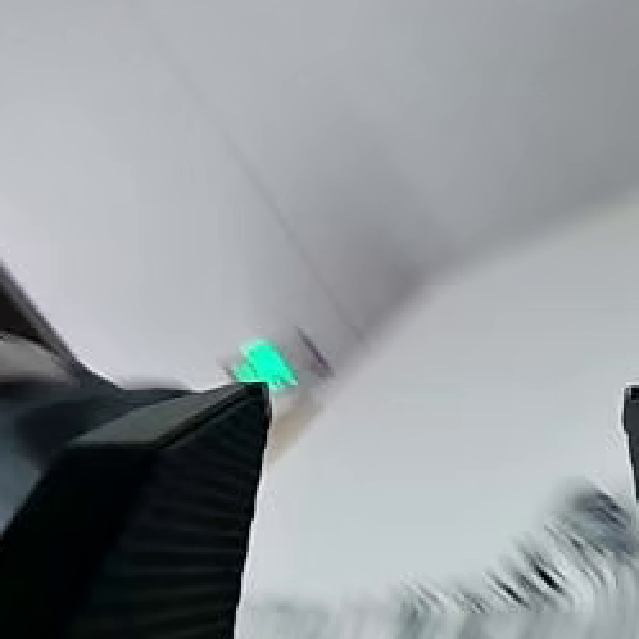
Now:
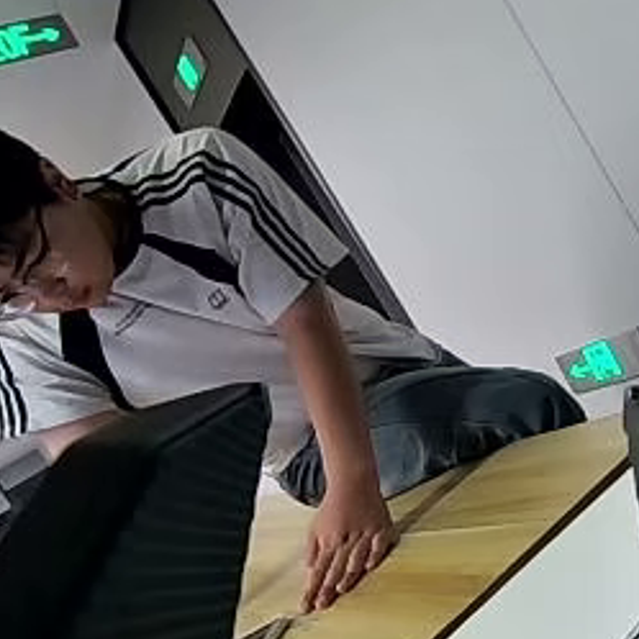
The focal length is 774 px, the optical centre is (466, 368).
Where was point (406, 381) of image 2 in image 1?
[22, 406]
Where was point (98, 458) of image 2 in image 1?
on the gripper
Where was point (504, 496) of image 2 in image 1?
hidden
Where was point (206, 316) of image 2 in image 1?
out of view
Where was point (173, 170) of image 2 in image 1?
out of view
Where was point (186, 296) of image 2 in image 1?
out of view
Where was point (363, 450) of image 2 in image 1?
out of view
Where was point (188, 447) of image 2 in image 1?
on the gripper
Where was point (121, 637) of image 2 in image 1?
on the gripper
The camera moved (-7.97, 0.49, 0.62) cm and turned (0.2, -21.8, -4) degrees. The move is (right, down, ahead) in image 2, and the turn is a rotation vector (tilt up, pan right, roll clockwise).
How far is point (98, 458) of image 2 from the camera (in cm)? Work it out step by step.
Match in image 1: it moves with the camera, so can't triangulate
Estimated depth: about 7.3 cm
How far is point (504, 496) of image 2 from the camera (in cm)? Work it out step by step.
Match in image 1: hidden, so can't triangulate
Estimated depth: about 85.7 cm
